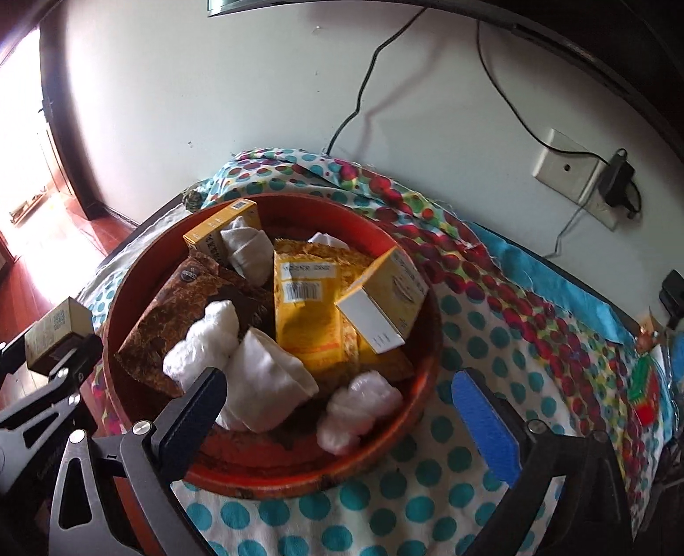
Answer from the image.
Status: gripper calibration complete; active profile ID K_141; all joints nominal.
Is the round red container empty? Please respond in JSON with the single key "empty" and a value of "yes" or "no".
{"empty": "no"}
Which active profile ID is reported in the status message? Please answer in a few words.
K_141
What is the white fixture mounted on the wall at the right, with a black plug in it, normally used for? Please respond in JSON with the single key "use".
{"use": "supplying electrical power to plugged-in devices"}
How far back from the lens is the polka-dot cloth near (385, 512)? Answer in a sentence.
From the viewpoint of this photo, the polka-dot cloth near (385, 512) is 14.6 cm away.
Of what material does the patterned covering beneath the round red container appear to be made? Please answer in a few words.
Fabric
